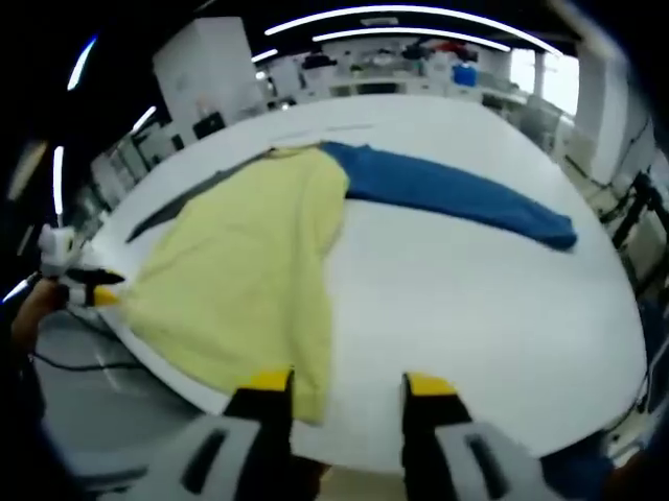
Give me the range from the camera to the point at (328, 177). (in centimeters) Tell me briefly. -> From the lens, the point at (328, 177) is about 27.5 centimeters away.
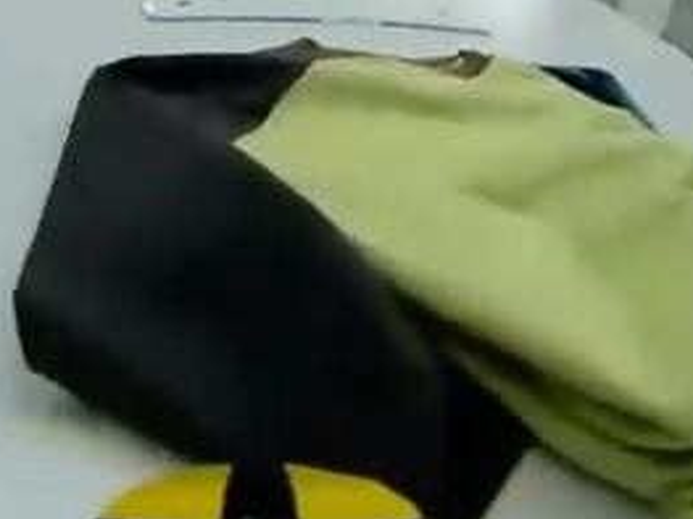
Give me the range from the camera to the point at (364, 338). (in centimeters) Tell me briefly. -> From the lens, the point at (364, 338) is about 13.4 centimeters away.
